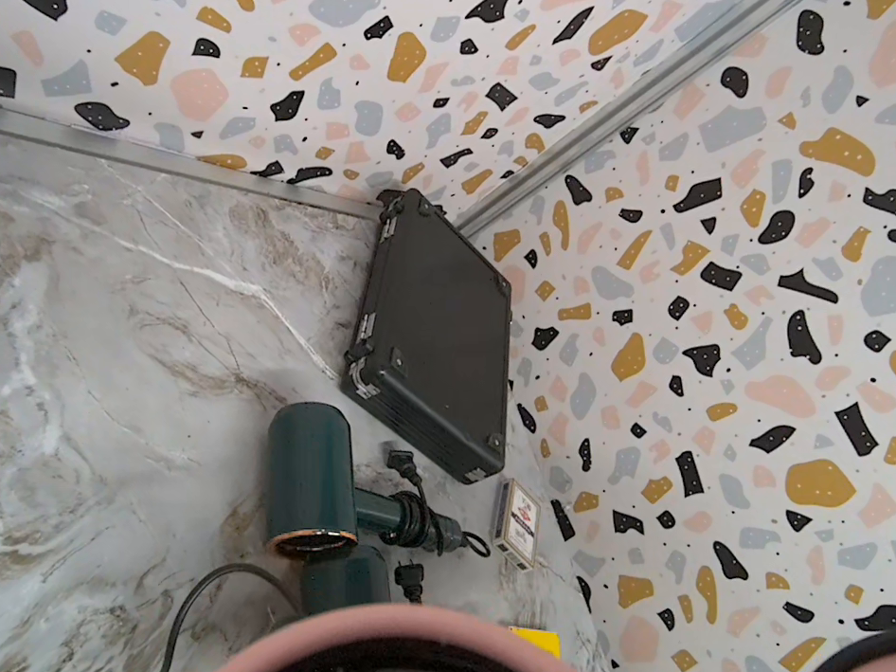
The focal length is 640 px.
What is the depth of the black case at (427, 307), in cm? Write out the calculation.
Actual size ≈ 29.6 cm
Edge pixels: (422, 453), (431, 202)
Size in pixels = √((431 - 422)² + (453 - 202)²) = 251 px
Depth = focal length × actual size / size in pixels = 640 × 29.6 / 251 = 75.5 cm
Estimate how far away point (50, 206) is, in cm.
50.1
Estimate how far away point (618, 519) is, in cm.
86.8
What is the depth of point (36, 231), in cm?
48.6
